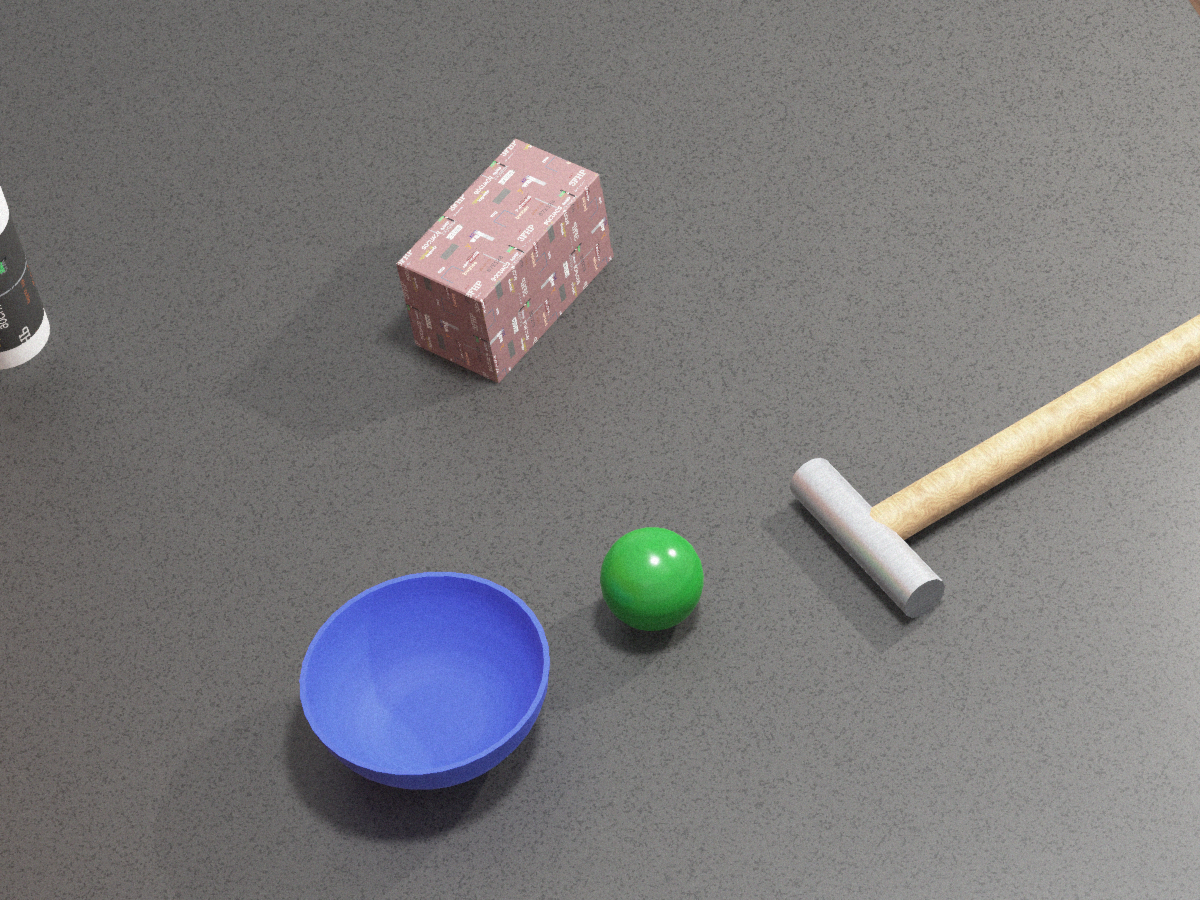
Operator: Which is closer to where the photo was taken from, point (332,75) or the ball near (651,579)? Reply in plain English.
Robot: Closer: the ball near (651,579)
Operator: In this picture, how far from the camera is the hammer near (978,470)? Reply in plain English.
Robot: Roughly 6.4 ft.
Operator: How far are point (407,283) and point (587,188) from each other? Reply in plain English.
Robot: Roughly 0.4 ft in a straight line.
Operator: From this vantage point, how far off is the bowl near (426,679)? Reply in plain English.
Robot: The camera is 6.4 ft from the bowl near (426,679).
